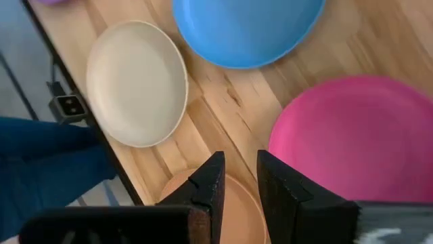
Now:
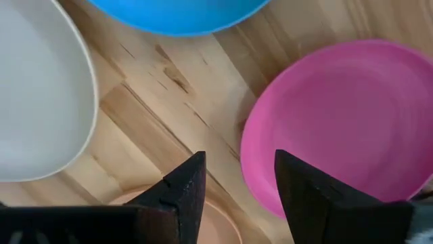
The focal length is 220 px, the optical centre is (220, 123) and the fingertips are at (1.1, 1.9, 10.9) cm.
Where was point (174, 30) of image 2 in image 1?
[232, 64]
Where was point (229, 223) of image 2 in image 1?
[256, 209]
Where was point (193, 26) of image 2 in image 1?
[243, 62]
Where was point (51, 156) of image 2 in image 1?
[152, 135]
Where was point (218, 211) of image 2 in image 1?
[249, 194]
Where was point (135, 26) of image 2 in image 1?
[210, 60]
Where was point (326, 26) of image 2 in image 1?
[338, 65]
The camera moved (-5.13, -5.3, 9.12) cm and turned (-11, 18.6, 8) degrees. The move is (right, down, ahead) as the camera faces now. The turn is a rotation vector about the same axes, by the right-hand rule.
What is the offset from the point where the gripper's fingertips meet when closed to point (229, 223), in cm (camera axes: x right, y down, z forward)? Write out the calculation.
In image 1: (256, 209)
Lens distortion: small
Corrected for the turn = (256, 209) rotated by (11, -18.6, -8) degrees = (192, 162)
Shift in y = 162 - 223 = -61 px
Pixels from centre = 162 - 123 = 39 px
Depth = (focal length * move down - pixels from centre * move ahead) / shift = (220 * (-5.3) - 39 * 9.12) / (-61) = (-1166 - 355.68) / (-61) = -1521.68 / (-61) = 24.9 cm
Right of the camera ≈ 0.9 cm
Down from the camera ≈ 11.4 cm
Offset = (right, down, depth) - fingertips = (0.9, 11.4, 24.9) - (1.1, 1.9, 10.9) = (-0.2, 9.5, 14.0) cm
Between the fingers? no
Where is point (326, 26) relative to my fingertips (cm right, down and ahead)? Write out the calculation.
In image 1: (338, 65)
Lens distortion: small
Corrected for the turn = (338, 65) rotated by (11, -18.6, -8) degrees = (251, 15)
Shift in x = 251 - 326 = -75 px
Pixels from centre = 251 - 220 = 31 px
Depth = (focal length * move right - pixels from centre * move ahead) / shift = (220 * (-5.13) - 31 * 9.12) / (-75) = (-1128.6 - 282.72) / (-75) = -1411.32 / (-75) = 18.8 cm
Right of the camera = (x - centre x) * depth / focal length = (326 - 220) * 18.8 / 220 = 9.1 cm
Down from the camera = (y - centre y) * depth / focal length = (26 - 123) * 18.8 / 220 = -8.3 cm
Offset = (right, down, depth) - fingertips = (9.1, -8.3, 18.8) - (1.1, 1.9, 10.9) = (8.0, -10.2, 7.9) cm
Between the fingers? no
